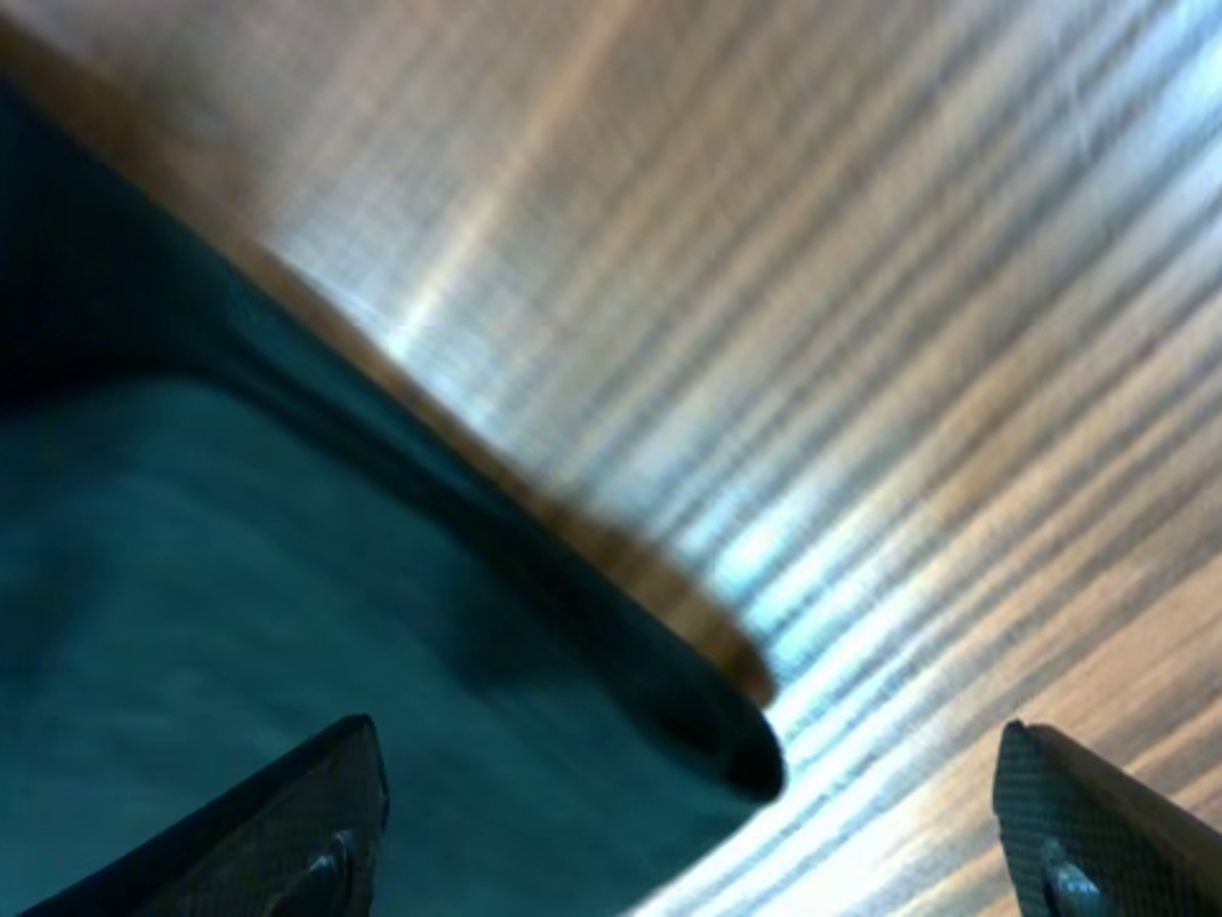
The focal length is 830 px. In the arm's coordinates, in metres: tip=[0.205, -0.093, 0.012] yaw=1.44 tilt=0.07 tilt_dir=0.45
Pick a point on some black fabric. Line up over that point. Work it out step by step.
Black fabric: at (215, 564)
Going straight down, the gripper lands at: (700, 617)
Gap right in the picture ≈ -0.064 m
Gap up in the picture ≈ 0.012 m
Picture right, in the arm's axes = (cos(yaw), sin(yaw)) = (cos(1.44), sin(1.44)) = (0.130, 0.991)
Picture up, in the arm's axes = (-sin(yaw), cos(yaw)) = (-0.991, 0.130)
Move = gap right · picture right + gap up · picture up = -0.064 · (0.130, 0.991) + 0.012 · (-0.991, 0.130) = (-0.020, -0.062) m
Target = tip + move = (0.205, -0.093) + (-0.020, -0.062) = (0.185, -0.155) m
Distance to move = √((-0.020)² + (-0.062)²) = 0.065 m
Lined up already (within 0.02 m)? 0.065 ≥ 0.02, so no
